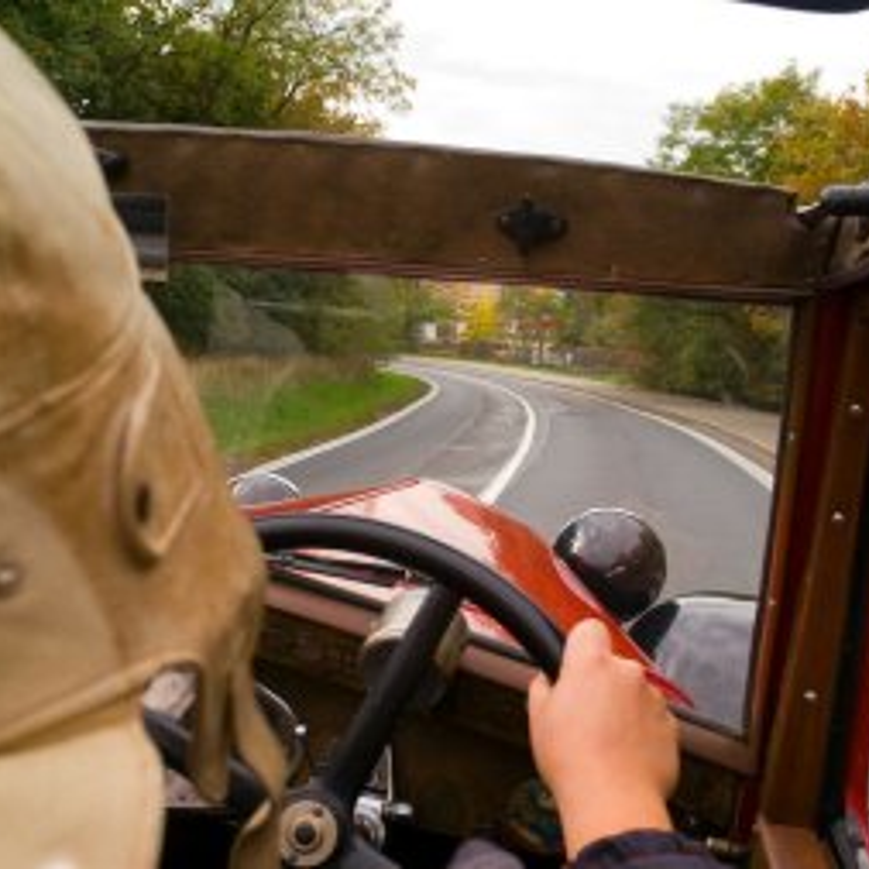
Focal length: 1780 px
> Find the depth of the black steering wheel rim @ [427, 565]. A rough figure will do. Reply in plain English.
The range from the camera to the black steering wheel rim @ [427, 565] is 66 inches.
